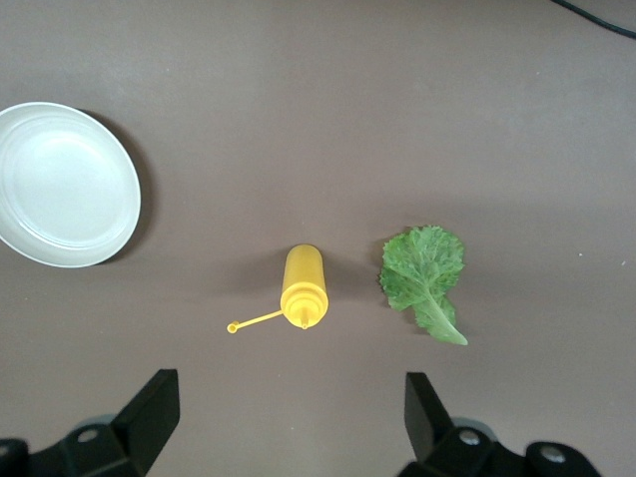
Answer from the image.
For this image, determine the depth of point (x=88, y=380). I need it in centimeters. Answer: Around 56.3 cm.
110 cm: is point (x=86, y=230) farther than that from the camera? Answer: No.
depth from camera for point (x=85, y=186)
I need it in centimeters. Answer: Around 48.6 cm.
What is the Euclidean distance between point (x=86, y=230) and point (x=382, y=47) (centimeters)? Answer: Around 43.5 cm.
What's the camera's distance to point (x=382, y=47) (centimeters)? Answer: Around 44.8 cm.
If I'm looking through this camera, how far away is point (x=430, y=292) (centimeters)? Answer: Around 50.6 cm.
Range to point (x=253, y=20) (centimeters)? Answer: Around 44.1 cm.
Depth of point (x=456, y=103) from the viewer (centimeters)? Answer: Around 46.5 cm.
